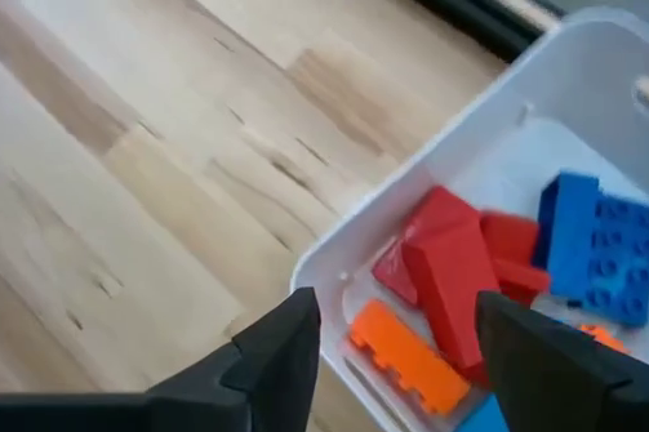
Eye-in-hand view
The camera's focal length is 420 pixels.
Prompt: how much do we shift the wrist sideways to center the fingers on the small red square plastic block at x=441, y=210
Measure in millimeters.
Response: It's 32 millimeters right.

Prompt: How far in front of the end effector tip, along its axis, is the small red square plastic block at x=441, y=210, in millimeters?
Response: Around 113 millimeters forward.

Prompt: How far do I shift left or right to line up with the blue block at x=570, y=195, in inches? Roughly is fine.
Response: It's 4 inches right.

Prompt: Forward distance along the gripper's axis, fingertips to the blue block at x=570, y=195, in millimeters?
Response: 111 millimeters in the pointing direction.

